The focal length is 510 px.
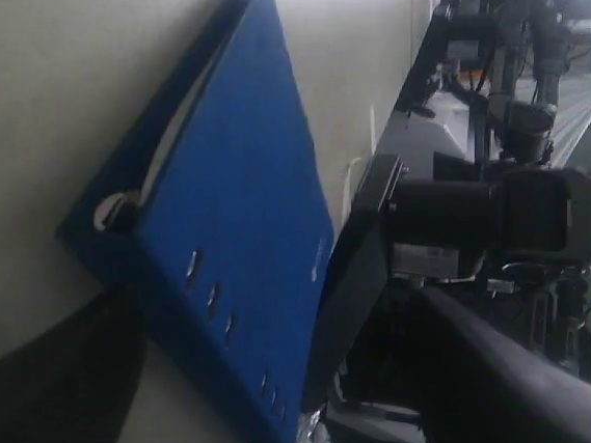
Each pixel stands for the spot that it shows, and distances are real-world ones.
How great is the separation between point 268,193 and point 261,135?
24 millimetres

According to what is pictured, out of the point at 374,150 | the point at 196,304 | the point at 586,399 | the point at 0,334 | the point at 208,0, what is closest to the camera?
the point at 586,399

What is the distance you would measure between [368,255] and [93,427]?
0.37 m

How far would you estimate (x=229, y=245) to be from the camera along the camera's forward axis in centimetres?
17.3

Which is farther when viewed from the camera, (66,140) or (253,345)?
(253,345)

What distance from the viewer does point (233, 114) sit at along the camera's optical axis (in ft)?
0.58

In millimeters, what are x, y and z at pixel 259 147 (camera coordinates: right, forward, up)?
(-14, 201, 29)

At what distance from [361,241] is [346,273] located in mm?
36

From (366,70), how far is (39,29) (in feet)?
1.29

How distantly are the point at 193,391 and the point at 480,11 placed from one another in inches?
45.88

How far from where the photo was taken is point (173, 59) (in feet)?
0.58

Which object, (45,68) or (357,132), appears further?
(357,132)

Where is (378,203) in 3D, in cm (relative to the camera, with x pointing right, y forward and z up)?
(7.4, 45.5, 1.6)

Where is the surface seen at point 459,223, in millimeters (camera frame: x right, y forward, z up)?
(150, 470, -2)

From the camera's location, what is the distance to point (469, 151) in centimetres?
139.4

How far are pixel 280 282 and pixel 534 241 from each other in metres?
0.30

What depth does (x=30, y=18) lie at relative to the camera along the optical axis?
12.0cm

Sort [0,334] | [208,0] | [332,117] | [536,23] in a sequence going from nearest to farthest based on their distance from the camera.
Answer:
[0,334] < [208,0] < [332,117] < [536,23]

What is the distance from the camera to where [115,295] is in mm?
105

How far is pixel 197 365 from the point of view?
0.18 metres

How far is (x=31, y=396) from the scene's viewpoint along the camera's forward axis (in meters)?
0.07

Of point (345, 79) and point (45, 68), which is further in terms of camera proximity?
point (345, 79)

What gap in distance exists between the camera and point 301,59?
11.98 inches
